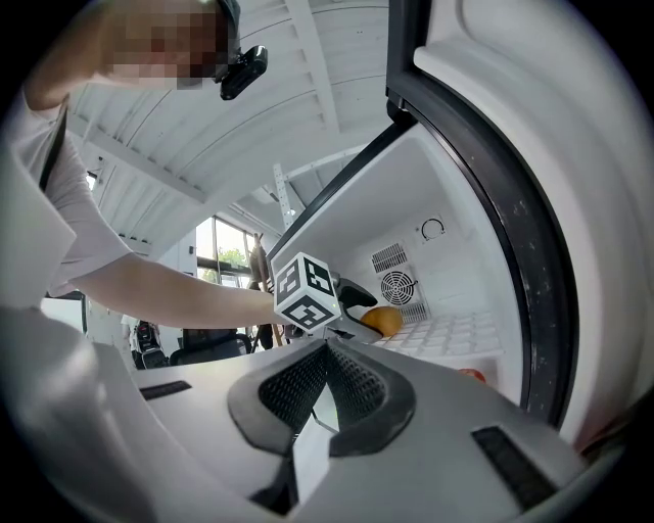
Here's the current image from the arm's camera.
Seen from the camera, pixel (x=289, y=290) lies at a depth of 19.1 centimeters.
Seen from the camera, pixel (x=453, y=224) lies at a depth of 24.4 centimeters.
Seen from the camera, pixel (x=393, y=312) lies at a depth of 25.8 centimeters.
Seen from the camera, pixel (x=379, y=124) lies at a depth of 133.0 centimeters.
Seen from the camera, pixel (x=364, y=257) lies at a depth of 40.7 centimeters.
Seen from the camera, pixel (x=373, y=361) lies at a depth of 7.2 centimeters.
